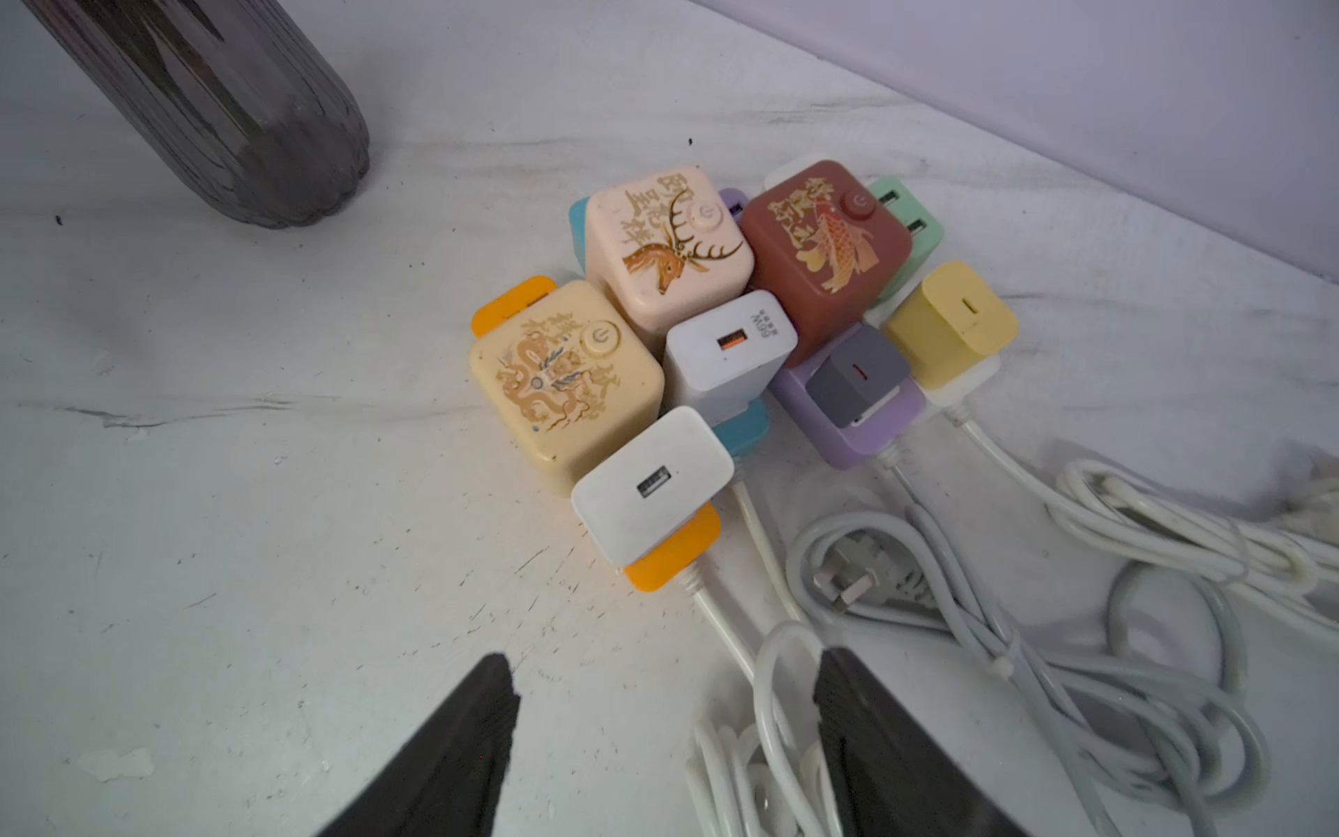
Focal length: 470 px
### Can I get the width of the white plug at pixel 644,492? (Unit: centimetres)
Approximately 3.3 cm.

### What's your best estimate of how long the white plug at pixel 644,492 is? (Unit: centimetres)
Approximately 5.4 cm.

